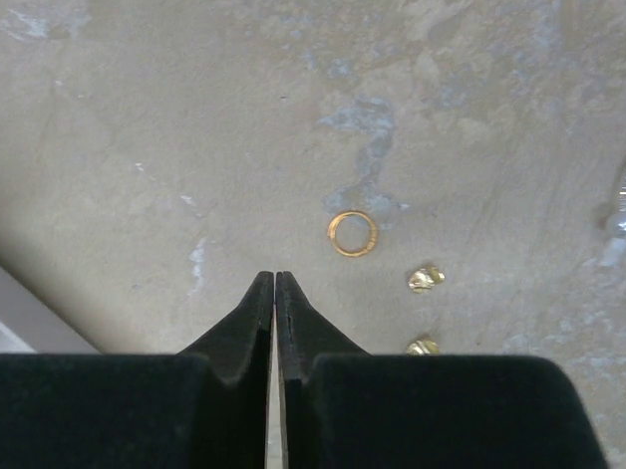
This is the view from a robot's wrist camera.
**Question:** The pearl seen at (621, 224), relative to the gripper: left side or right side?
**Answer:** Right

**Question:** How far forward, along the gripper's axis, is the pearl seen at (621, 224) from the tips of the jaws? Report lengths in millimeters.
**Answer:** 38 millimeters

